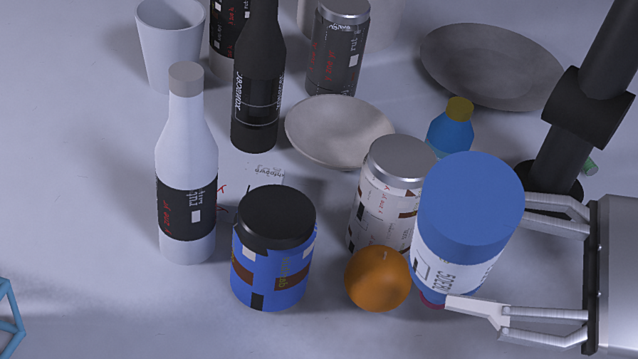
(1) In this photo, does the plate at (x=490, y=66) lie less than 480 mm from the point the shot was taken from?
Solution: Nope
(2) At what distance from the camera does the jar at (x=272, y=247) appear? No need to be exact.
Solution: 624 mm
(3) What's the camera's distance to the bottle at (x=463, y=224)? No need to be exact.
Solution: 394 mm
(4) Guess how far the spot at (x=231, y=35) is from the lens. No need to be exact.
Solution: 907 mm
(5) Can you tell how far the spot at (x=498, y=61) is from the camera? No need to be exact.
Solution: 1081 mm
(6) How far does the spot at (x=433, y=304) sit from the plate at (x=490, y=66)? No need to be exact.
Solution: 581 mm
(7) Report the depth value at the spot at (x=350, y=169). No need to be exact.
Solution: 823 mm
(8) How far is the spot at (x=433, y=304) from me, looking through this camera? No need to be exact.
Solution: 591 mm
